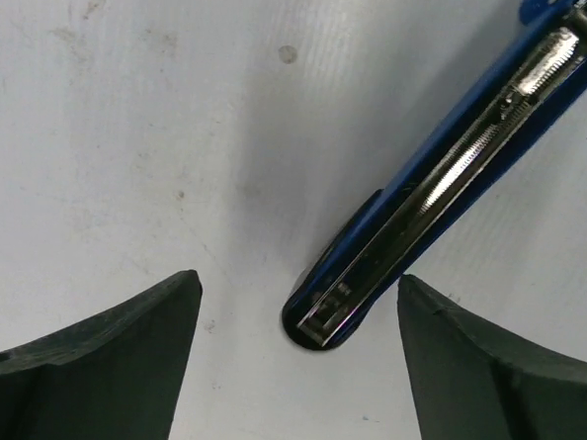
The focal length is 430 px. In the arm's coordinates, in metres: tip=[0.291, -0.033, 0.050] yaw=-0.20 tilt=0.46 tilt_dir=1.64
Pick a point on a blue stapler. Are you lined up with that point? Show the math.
Blue stapler: at (583, 25)
Where the gripper would land: (314, 229)
Offset right in the picture ≈ 0.080 m
Offset up in the picture ≈ 0.083 m
Picture right, in the arm's axes = (cos(yaw), sin(yaw)) = (cos(-0.20), sin(-0.20)) = (0.980, -0.199)
Picture up, in the arm's axes = (-sin(yaw), cos(yaw)) = (0.199, 0.980)
Move = offset right · picture right + offset up · picture up = 0.080 · (0.980, -0.199) + 0.083 · (0.199, 0.980) = (0.095, 0.065) m
Target = tip + move = (0.291, -0.033) + (0.095, 0.065) = (0.386, 0.032) m
Distance to move = √(0.095² + 0.065²) = 0.115 m
Lined up (within 0.02 m)? 0.115 ≥ 0.02, so no
